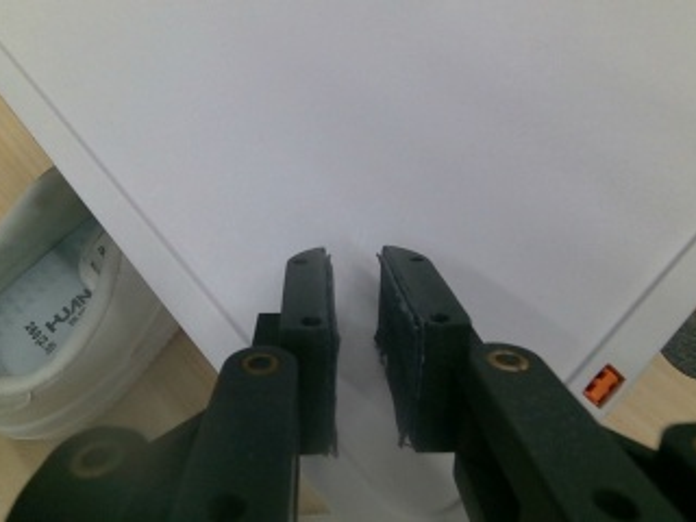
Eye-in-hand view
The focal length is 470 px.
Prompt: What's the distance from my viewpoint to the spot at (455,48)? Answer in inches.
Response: That's 5.7 inches.

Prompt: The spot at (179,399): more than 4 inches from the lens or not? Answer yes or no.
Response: Yes

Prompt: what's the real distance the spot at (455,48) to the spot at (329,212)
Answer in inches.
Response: 2.9 inches

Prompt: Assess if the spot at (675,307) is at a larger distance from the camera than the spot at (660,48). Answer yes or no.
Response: No

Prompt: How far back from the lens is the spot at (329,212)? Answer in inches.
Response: Its depth is about 4.4 inches.

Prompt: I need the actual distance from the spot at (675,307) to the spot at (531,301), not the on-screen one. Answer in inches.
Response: Straight line: 1.1 inches.

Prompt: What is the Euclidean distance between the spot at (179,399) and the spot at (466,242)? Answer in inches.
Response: The distance is about 8.6 inches.

